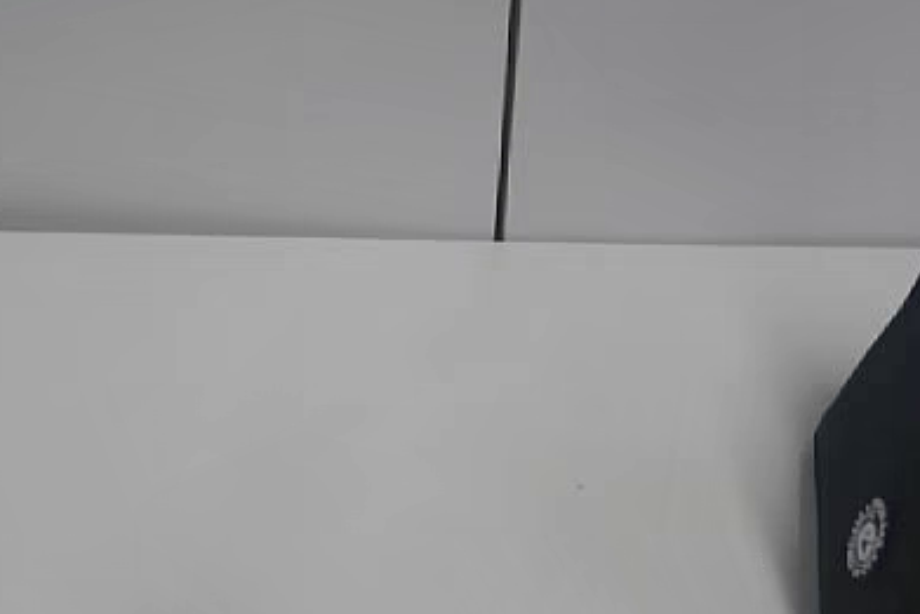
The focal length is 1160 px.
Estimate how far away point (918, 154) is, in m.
0.822
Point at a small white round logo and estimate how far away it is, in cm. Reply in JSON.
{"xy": [869, 535], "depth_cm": 52.1}
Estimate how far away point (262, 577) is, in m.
0.559
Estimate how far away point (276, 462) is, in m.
0.623
